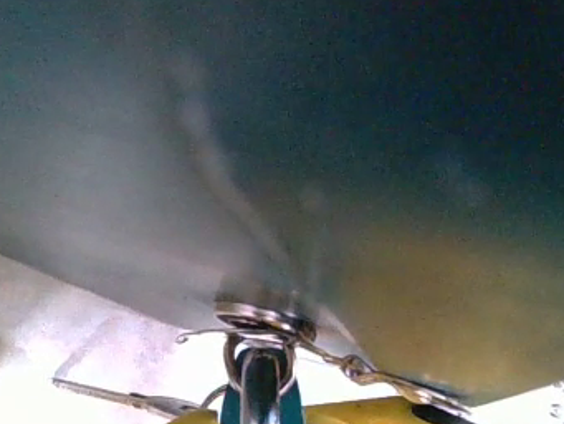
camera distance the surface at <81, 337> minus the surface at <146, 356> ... -3.0 cm
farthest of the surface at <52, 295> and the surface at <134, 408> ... The surface at <134, 408>
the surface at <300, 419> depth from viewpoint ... 8.6 cm
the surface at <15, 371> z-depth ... 10.7 cm
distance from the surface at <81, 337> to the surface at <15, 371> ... 2.0 cm
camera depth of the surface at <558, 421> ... 58.3 cm
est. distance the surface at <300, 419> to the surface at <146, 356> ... 7.9 cm
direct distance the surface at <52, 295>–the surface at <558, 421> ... 57.6 cm
